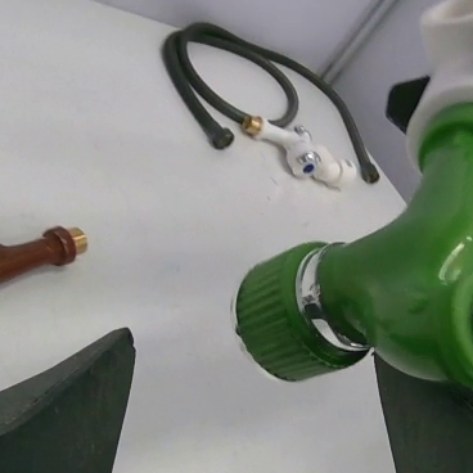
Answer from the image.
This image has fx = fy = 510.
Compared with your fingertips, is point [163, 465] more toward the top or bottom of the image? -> bottom
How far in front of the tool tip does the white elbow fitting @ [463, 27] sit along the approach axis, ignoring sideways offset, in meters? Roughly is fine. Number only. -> 0.08
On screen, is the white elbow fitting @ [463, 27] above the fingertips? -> yes
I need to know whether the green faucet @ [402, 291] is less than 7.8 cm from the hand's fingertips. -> yes
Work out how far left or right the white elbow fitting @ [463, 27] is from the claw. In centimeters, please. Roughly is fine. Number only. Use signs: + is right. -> 6
